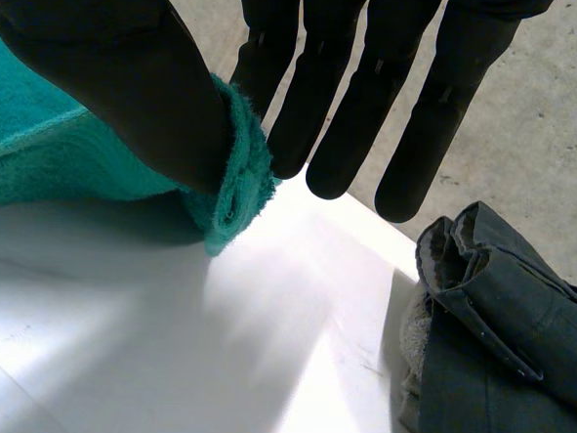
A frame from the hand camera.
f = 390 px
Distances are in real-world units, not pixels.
Tell me how far it is between the spot at (89, 414) and the spot at (450, 427).
around 0.161 m
Tell me how far into the scene the spot at (353, 127) sits, measured from the camera.
around 0.136 m
In this photo, does the spot at (153, 235) lie less than 0.4 m from the point the shot was taken from?
yep
Can you tell how far the spot at (261, 290) is from the camera?
around 0.262 m
distance camera the spot at (89, 414)
around 0.138 m
dist the spot at (247, 384) to the spot at (261, 290)?
around 0.078 m
Which one's nearer, the spot at (247, 384) or the spot at (160, 429)?
the spot at (160, 429)
Tell me the distance from the viewpoint to the spot at (450, 427).
around 0.188 m
